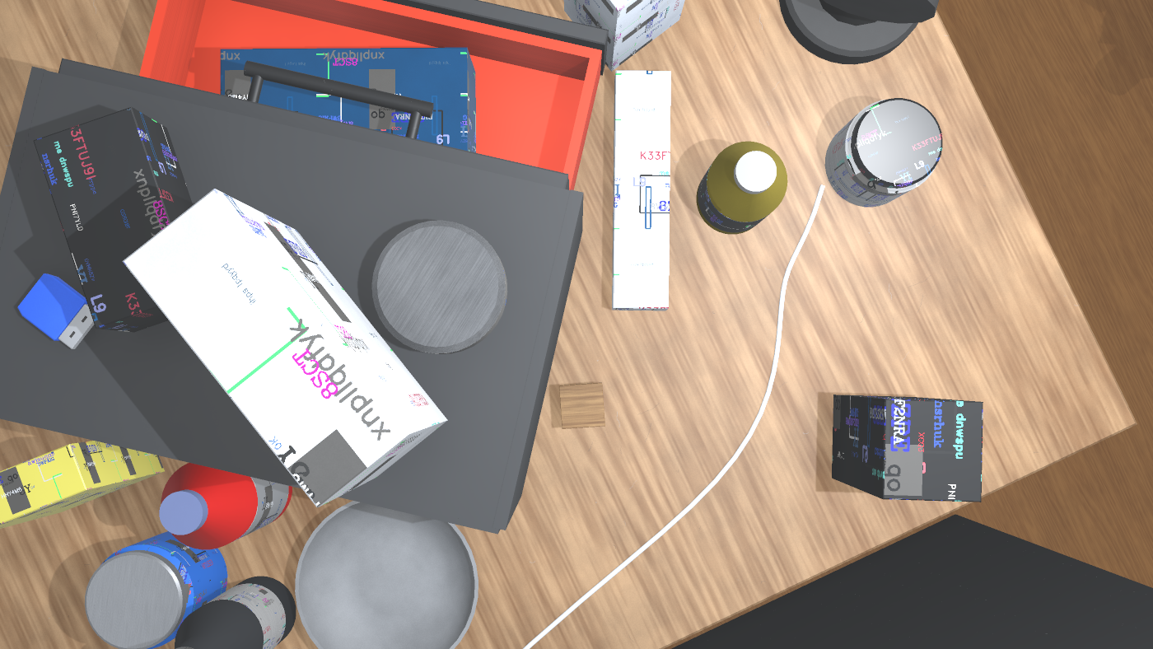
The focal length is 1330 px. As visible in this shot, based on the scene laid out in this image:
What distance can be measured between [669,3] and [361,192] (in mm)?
315

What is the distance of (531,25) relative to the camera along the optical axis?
101.1 centimetres

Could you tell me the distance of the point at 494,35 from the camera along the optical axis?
103.0 cm

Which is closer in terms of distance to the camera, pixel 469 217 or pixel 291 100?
pixel 469 217

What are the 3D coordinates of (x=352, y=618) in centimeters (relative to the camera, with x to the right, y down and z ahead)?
(-18.7, 24.4, 110.2)

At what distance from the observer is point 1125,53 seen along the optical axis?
6.544 ft

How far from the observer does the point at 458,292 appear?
83.9 centimetres

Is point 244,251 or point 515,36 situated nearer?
point 244,251

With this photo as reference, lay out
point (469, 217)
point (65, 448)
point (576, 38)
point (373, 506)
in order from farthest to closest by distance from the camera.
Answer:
1. point (373, 506)
2. point (576, 38)
3. point (65, 448)
4. point (469, 217)

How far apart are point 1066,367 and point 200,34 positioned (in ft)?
2.565

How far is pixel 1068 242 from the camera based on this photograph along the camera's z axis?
198.4cm

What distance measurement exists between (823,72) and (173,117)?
54.2 centimetres

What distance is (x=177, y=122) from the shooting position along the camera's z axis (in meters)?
0.879

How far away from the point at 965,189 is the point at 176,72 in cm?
66.5

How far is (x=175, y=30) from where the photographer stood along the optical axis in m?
1.062

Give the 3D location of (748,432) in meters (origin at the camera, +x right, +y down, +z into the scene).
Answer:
(0.144, 0.091, 1.112)

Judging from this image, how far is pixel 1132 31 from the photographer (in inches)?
78.57
